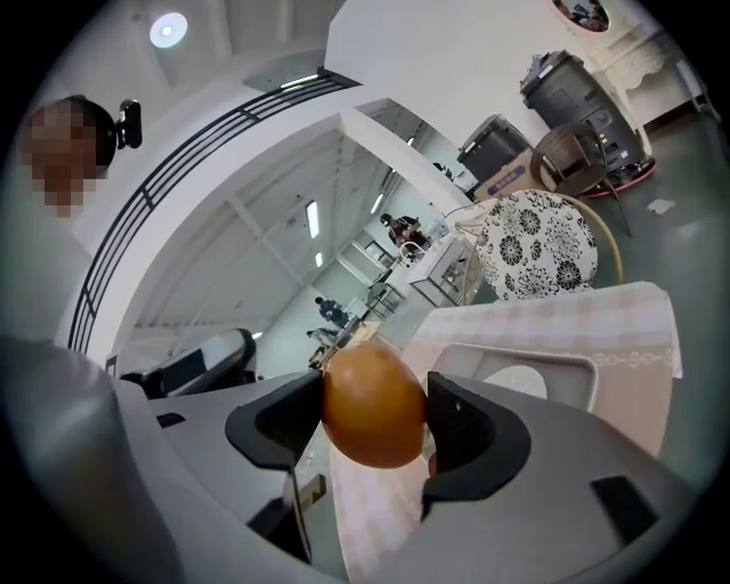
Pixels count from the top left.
Input: Say which is more distant from the camera: the surface at x=300, y=333 or the surface at x=329, y=188.
Output: The surface at x=300, y=333.
Input: Judging from the image, how far is the surface at x=341, y=286 from the surface at x=242, y=167?
Output: 3.91 metres.
Input: What depth does the camera see the surface at x=281, y=201 at?
Output: 2.12 metres.
Input: Tell me the distance from the camera to the surface at x=242, y=167.
Output: 1.03 metres.
Input: Determine whether the surface at x=341, y=286 is positioned at a distance of less than 7.2 metres from the camera. Return a boolean.
Output: True
